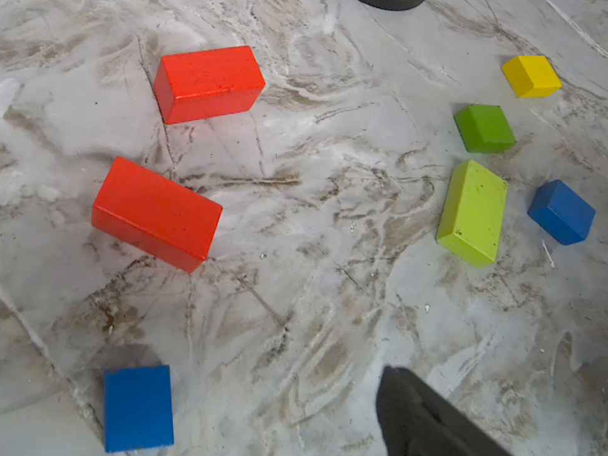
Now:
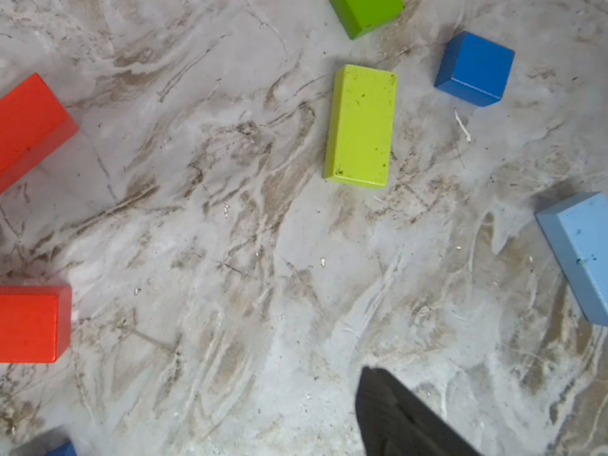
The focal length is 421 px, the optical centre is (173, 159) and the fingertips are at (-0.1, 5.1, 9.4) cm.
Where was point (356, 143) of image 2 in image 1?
[473, 217]
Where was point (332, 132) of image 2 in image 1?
[450, 205]
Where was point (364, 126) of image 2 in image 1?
[480, 209]
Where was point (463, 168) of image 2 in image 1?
[548, 286]
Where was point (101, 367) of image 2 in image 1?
[212, 308]
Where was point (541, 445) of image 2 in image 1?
out of view
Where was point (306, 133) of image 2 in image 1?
[426, 199]
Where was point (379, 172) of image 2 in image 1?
[489, 248]
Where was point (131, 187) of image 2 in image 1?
[278, 172]
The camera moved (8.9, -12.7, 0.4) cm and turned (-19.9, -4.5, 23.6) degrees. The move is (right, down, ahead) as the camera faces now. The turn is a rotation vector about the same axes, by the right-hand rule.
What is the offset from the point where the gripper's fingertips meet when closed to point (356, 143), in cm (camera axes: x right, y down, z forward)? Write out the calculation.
In image 1: (473, 217)
Lens distortion: small
Without the rotation = (473, 217) rotated by (19.9, 4.5, -23.6) degrees = (514, -79)
Shift in y = -79 - 143 = -222 px
Pixels from centre = -79 - 159 = -238 px
Depth = (focal length * move down - pixels from centre * move ahead) / shift = (421 * (-12.7) - (-238) * 0.4) / (-222) = (-5346.7 - (-95.2)) / (-222) = -5251.5 / (-222) = 23.7 cm
Right of the camera = (x - centre x) * depth / focal length = (356 - 173) * 23.7 / 421 = 10.3 cm
Down from the camera = (y - centre y) * depth / focal length = (143 - 159) * 23.7 / 421 = -0.9 cm
Offset = (right, down, depth) - fingertips = (10.3, -0.9, 23.7) - (-0.1, 5.1, 9.4) = (10.4, -6.0, 14.3) cm
If I closed now, would that point be between the fingertips? no
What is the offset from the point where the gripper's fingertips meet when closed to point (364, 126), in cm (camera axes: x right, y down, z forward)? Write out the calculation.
In image 1: (480, 209)
Lens distortion: small
Without the rotation = (480, 209) rotated by (19.9, 4.5, -23.6) degrees = (521, -93)
Shift in y = -93 - 126 = -219 px
Pixels from centre = -93 - 159 = -252 px
Depth = (focal length * move down - pixels from centre * move ahead) / shift = (421 * (-12.7) - (-252) * 0.4) / (-219) = (-5346.7 - (-100.8)) / (-219) = -5245.9 / (-219) = 24.0 cm
Right of the camera = (x - centre x) * depth / focal length = (364 - 173) * 24.0 / 421 = 10.9 cm
Down from the camera = (y - centre y) * depth / focal length = (126 - 159) * 24.0 / 421 = -1.9 cm
Offset = (right, down, depth) - fingertips = (10.9, -1.9, 24.0) - (-0.1, 5.1, 9.4) = (11.0, -7.0, 14.6) cm
If I closed now, would that point be between the fingertips? no
